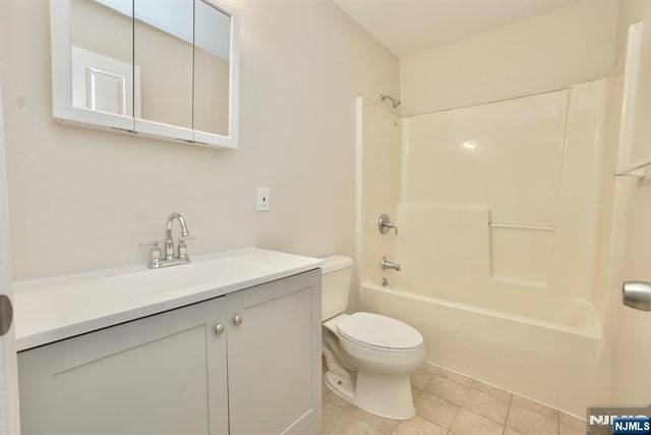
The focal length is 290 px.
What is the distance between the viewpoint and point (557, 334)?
1.50 metres

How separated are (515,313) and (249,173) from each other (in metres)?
2.09

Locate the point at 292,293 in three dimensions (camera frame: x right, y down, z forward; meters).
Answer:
(-0.13, 0.29, 1.11)

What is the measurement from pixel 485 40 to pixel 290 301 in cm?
248

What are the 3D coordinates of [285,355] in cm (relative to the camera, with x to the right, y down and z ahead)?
(-15, 51, 109)

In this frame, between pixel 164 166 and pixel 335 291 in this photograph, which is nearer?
pixel 164 166

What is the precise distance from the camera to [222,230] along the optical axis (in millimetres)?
1348

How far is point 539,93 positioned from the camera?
2.09 meters

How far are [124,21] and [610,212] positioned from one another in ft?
8.05

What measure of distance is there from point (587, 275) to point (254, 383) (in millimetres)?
2113

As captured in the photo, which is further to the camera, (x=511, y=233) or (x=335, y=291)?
(x=511, y=233)

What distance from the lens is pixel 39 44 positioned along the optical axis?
87cm

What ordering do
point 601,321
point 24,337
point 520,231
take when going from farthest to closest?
1. point 520,231
2. point 601,321
3. point 24,337

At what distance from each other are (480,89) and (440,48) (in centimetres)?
51

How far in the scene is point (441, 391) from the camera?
1.69m

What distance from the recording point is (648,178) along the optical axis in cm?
104

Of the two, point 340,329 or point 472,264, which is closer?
point 340,329

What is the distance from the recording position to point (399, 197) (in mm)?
2670

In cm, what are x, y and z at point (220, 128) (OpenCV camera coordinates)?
(-46, -39, 129)

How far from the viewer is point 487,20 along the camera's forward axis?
6.93 feet

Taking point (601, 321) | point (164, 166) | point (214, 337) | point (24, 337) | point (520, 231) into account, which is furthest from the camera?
point (520, 231)

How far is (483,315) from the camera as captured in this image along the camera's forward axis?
1.69 m

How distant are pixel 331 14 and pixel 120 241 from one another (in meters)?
1.80
